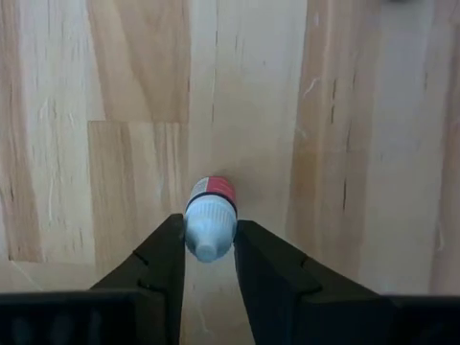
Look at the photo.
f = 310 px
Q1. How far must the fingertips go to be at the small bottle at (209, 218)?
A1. around 1.1 centimeters

